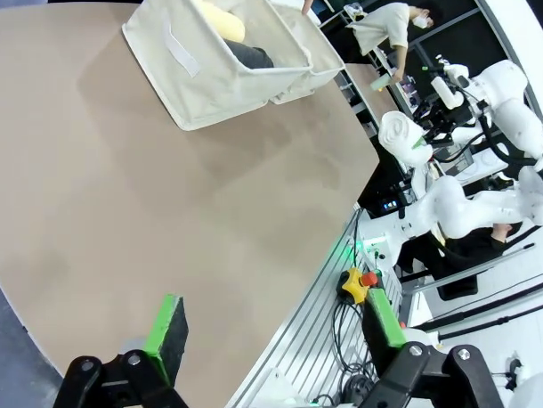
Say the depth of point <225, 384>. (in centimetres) 34.0
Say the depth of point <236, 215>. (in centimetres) 47.2
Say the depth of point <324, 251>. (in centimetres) 62.4
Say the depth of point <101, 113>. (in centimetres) 35.2
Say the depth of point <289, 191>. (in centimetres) 61.0
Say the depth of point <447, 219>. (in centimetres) 91.0
